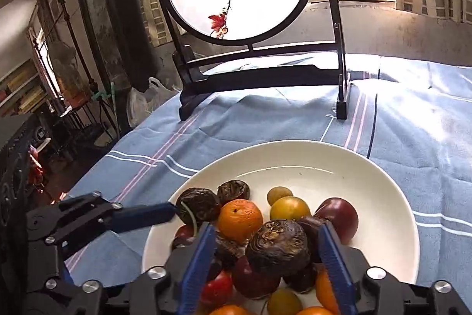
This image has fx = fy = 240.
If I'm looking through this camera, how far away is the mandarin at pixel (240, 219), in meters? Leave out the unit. 0.212
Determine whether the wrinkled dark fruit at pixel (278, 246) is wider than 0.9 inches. Yep
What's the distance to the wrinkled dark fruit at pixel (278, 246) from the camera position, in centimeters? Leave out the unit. 14.9
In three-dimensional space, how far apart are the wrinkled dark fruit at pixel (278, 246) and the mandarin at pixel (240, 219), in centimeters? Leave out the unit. 7.2
